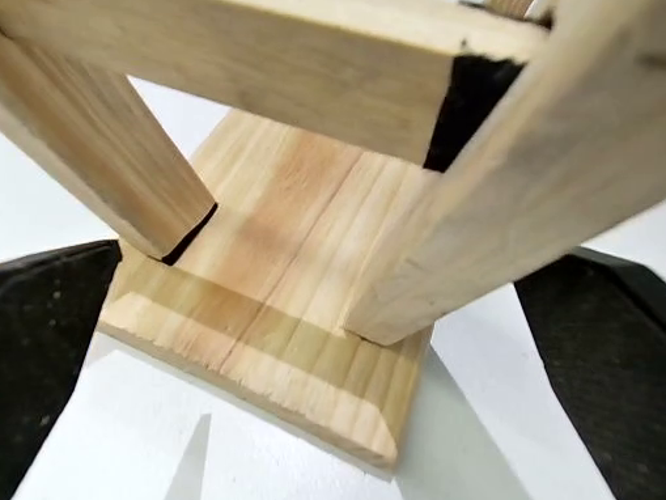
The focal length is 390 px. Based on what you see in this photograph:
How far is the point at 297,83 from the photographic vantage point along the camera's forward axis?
0.057 m

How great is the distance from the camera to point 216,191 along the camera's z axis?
0.188 metres

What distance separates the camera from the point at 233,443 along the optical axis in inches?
5.57

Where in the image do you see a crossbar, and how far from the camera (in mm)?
(250,41), 54 mm

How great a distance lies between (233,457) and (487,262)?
115 mm

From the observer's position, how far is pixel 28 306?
6.8 centimetres

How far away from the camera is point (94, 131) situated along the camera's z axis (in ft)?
0.363

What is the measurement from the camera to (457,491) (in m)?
0.136

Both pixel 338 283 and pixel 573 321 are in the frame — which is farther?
pixel 338 283

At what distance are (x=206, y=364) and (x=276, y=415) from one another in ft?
0.103

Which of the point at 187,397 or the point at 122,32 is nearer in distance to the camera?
the point at 122,32

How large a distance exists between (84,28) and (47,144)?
4.7 cm

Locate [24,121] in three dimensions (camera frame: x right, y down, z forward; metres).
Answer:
(-0.073, -0.031, 0.094)

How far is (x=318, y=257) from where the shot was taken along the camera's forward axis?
17.0cm

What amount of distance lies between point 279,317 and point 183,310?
0.037 meters

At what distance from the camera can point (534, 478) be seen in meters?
0.138

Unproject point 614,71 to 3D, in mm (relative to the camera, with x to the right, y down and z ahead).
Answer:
(25, -16, 35)

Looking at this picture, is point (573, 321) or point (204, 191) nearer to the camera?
point (573, 321)
